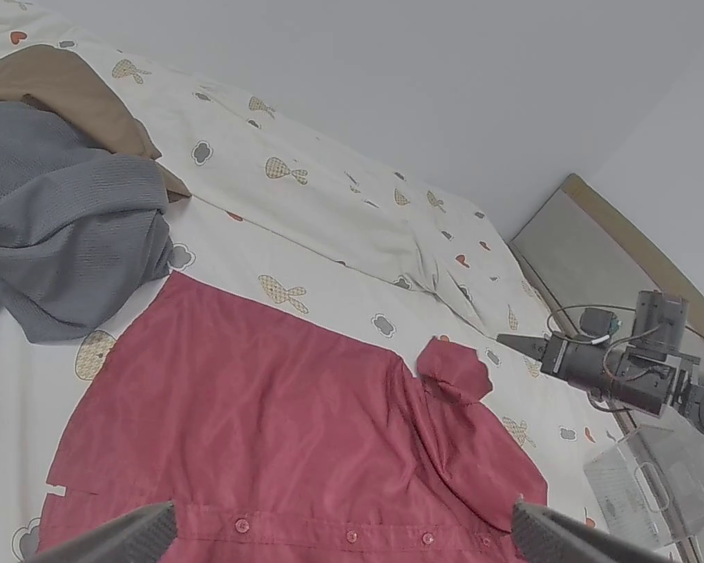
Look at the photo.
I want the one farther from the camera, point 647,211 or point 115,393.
point 647,211
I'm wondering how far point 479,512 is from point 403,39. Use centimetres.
109.4
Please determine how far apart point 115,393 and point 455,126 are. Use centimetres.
116.7
